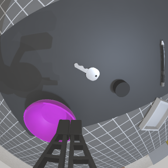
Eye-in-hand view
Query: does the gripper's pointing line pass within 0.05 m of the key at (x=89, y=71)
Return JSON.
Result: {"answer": true}
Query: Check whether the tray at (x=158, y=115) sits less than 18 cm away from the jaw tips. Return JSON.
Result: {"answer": false}
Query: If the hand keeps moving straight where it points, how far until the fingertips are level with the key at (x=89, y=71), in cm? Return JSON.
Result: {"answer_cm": 10.2}
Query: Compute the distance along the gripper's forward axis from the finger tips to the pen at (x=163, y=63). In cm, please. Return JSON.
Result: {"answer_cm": 9.8}
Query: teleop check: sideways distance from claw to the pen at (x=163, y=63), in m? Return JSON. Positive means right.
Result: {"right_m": 0.195}
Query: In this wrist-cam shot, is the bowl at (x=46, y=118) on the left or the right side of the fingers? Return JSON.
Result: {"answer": "left"}
